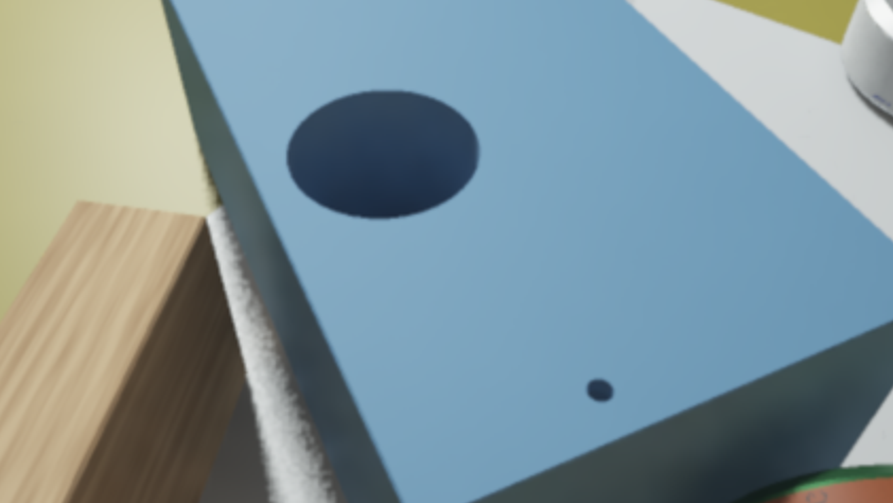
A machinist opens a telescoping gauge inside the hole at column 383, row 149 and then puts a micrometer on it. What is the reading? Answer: approx. 46 millimetres
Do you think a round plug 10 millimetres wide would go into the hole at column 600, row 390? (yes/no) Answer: no
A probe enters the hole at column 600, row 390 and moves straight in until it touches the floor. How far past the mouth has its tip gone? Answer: approx. 4 millimetres
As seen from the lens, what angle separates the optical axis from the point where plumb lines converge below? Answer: approx. 42 degrees
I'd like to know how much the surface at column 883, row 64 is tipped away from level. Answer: approx. 90 degrees
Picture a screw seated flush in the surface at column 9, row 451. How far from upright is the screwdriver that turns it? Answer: approx. 0 degrees
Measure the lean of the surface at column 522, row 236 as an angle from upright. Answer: approx. 90 degrees
